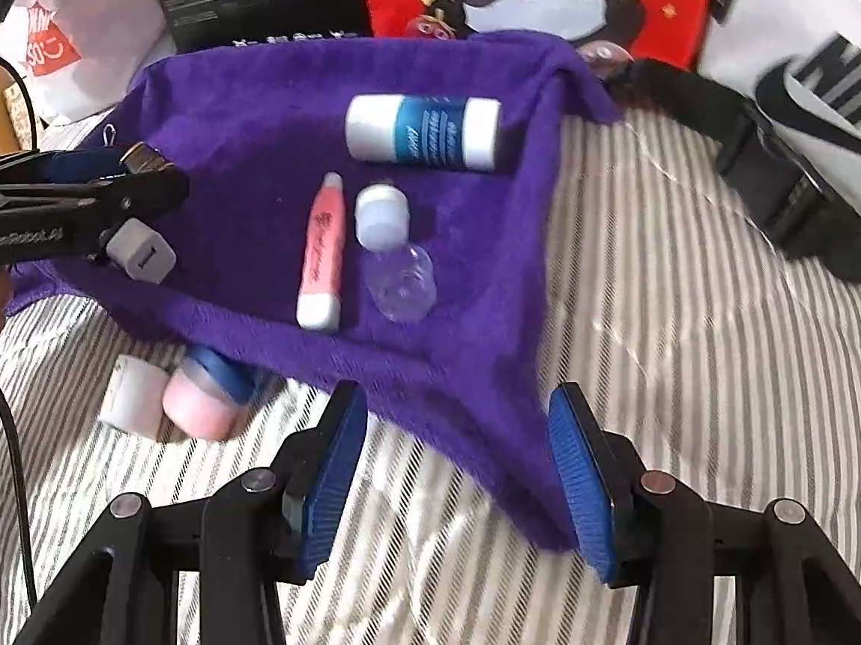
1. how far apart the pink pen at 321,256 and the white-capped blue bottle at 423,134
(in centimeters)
7.4
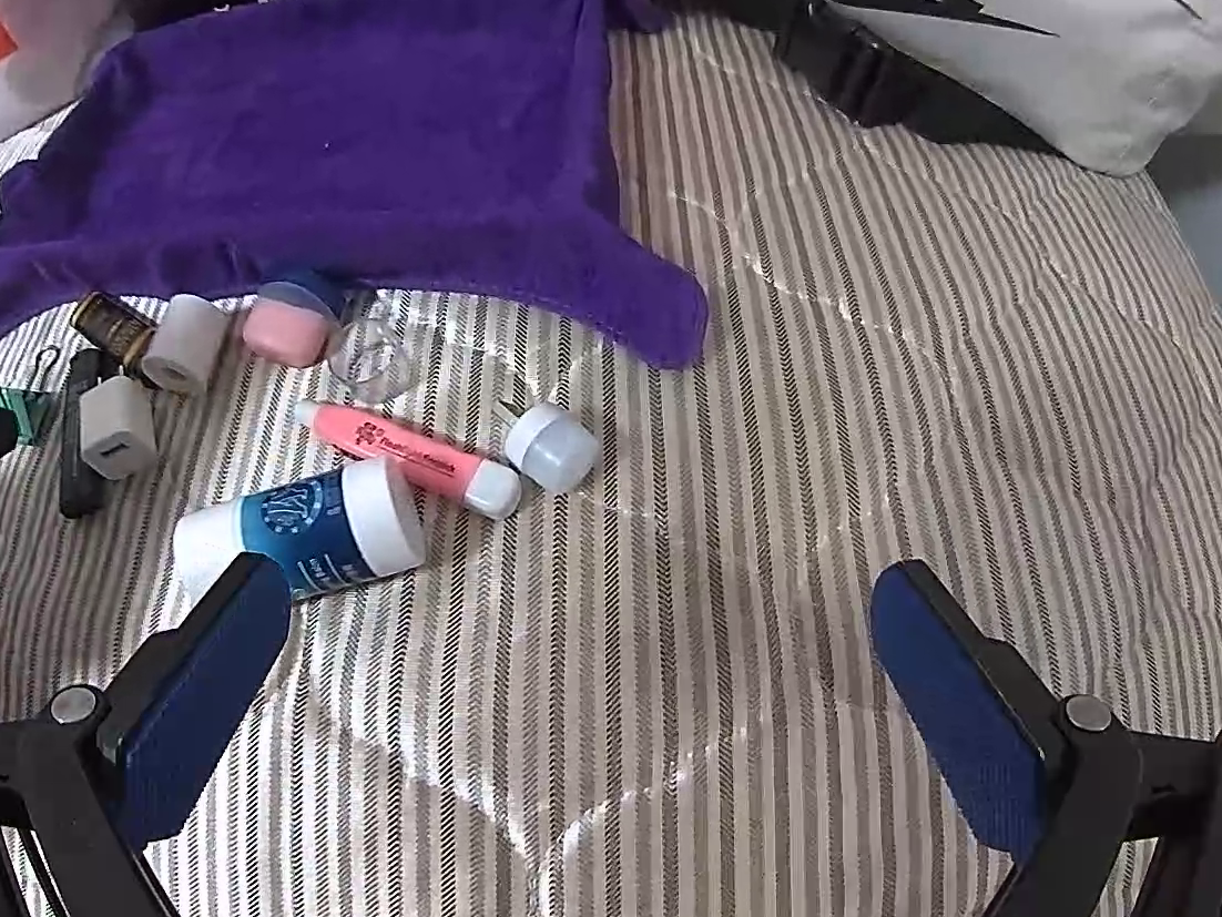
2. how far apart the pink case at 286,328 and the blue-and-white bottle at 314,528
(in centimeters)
9.3
